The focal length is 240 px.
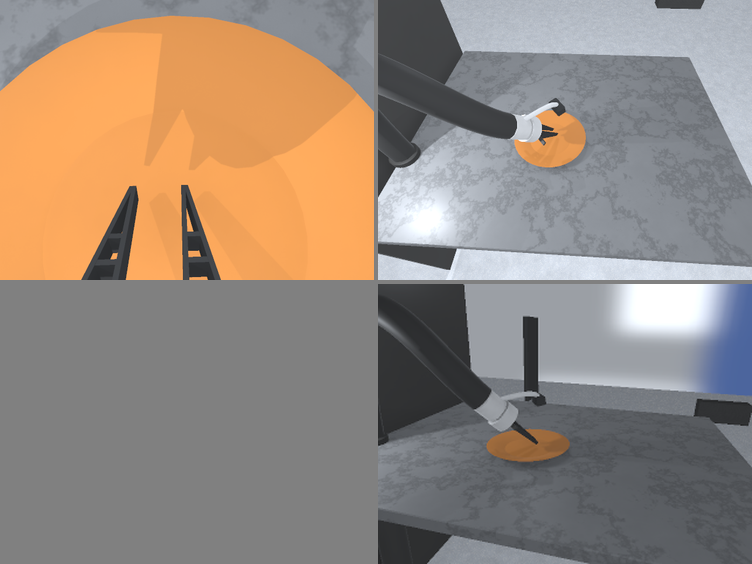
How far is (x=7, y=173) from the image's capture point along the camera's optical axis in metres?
0.128

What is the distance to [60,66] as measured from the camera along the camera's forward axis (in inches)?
5.23

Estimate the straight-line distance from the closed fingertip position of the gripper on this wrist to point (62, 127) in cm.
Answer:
6.7

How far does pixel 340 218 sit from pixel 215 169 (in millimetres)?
68

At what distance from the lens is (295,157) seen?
0.426ft

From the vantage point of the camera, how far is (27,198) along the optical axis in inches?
5.07

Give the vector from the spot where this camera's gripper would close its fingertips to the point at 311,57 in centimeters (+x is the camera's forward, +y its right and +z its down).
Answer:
(0.9, 8.1, -7.1)

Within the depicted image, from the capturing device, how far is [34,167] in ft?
0.428

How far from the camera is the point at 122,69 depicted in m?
0.136

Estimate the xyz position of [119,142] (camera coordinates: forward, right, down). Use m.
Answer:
(0.137, -0.039, 0.002)

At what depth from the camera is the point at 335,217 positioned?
12.2 centimetres

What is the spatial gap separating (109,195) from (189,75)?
0.082m

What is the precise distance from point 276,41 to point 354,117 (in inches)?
2.26

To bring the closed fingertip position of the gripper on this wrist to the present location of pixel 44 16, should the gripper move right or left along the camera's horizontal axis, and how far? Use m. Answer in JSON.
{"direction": "left", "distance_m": 0.081}

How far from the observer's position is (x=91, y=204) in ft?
0.430

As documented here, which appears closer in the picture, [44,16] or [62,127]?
[62,127]

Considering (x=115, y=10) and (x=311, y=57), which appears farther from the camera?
(x=115, y=10)

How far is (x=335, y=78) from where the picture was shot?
0.413 ft

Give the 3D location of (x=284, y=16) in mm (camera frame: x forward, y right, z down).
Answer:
(152, 63, -80)

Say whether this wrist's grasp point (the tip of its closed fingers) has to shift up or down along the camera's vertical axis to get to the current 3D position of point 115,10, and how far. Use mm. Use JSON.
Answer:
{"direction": "up", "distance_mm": 113}

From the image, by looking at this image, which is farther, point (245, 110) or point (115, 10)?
point (115, 10)

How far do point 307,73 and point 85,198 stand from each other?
0.141 meters

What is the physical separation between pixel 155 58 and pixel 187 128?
0.044 m

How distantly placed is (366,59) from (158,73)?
0.421 ft

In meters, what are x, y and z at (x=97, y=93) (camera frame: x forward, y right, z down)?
(0.135, -0.051, -0.027)
